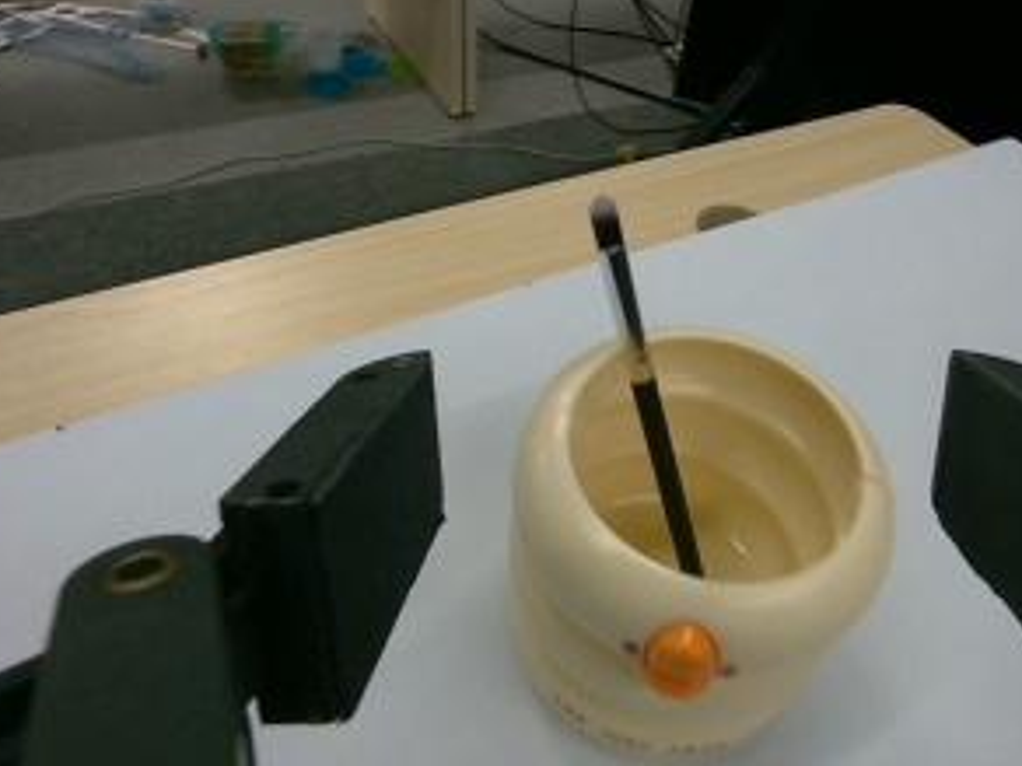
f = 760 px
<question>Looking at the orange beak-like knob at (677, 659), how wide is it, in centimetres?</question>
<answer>1.7 cm</answer>
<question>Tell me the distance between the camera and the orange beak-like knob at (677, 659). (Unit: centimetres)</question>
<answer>16.6 cm</answer>
